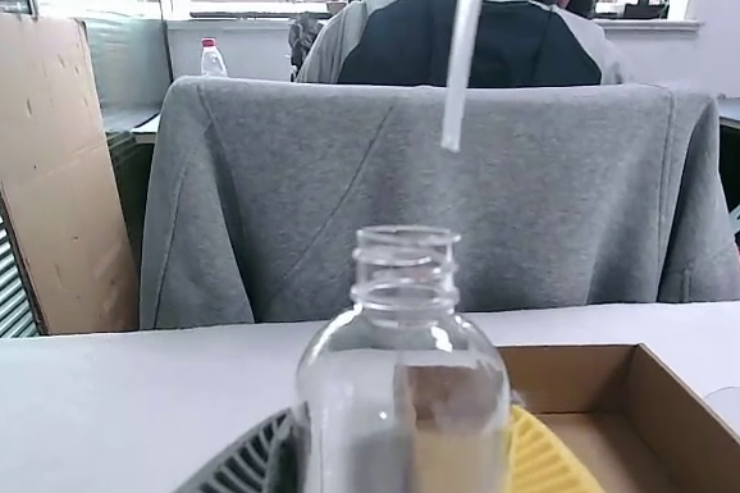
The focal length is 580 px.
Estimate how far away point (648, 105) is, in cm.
47.7
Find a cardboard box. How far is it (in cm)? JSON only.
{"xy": [661, 410], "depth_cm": 33.4}
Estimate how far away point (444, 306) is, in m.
0.10
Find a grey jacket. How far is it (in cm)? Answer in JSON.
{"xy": [411, 201], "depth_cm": 49.3}
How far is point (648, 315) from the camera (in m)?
0.50
